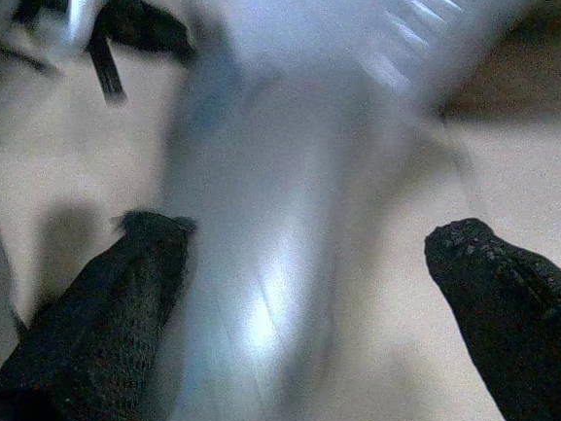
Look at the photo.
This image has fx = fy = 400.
What distance separates the surface at x=79, y=35 from the camera? Tell me briefly.
Answer:
I'd estimate 9.5 inches.
What distance separates the surface at x=38, y=2 from the camera? Tell me briefly.
Answer:
I'd estimate 8.9 inches.
What distance separates the surface at x=382, y=337 from the camera? Tell me briefly.
Answer:
I'd estimate 17.2 inches.
What distance separates the surface at x=406, y=413 from the camera? Tell me briefly.
Answer:
I'd estimate 16.3 inches.
What distance separates the surface at x=475, y=324 from the camera? Tell me briefly.
Answer:
I'd estimate 3.3 inches.
What distance separates the surface at x=485, y=309 from the camera? Tell me briefly.
Answer:
I'd estimate 3.1 inches.
Please give distance of the surface at x=79, y=35 from the surface at x=402, y=403. Tell me briefly.
Answer:
I'd say 17.4 inches.
Less than 30 inches between the lens and the surface at x=402, y=403?
Answer:
yes
